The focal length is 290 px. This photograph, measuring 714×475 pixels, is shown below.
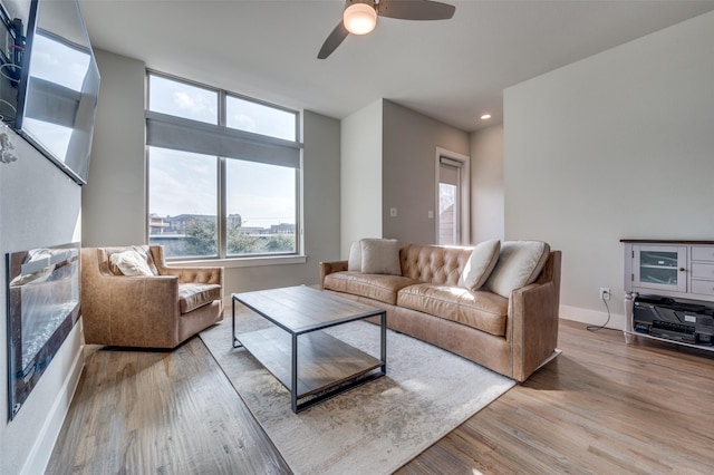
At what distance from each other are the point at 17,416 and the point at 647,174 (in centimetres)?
444

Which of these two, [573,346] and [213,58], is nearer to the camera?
[573,346]

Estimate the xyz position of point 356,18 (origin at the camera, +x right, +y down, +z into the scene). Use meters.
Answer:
(0.00, -1.37, 1.81)

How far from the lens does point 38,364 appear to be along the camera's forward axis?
1.21 metres

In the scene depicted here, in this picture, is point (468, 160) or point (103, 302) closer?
point (103, 302)

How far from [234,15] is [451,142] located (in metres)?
3.79

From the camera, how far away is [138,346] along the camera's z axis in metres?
2.35

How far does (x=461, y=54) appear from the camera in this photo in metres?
2.98

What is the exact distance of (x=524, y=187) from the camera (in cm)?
355

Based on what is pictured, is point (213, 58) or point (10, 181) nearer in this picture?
point (10, 181)

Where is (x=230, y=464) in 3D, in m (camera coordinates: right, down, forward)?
(-0.54, 0.97, 1.23)

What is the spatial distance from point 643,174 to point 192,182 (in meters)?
4.84

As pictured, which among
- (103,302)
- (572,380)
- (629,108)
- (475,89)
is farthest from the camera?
(475,89)

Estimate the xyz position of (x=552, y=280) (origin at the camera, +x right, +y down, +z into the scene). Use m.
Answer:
(1.48, 0.33, 2.20)

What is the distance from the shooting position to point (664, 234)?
262cm

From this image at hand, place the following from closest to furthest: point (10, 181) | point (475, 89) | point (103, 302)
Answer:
point (10, 181) → point (103, 302) → point (475, 89)

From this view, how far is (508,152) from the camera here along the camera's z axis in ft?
12.1

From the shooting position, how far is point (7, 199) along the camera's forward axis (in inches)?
38.1

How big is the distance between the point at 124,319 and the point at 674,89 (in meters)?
5.10

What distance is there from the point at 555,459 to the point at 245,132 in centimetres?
433

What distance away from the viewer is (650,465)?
4.01 ft

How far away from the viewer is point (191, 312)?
101 inches

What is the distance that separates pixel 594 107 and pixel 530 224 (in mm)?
1344
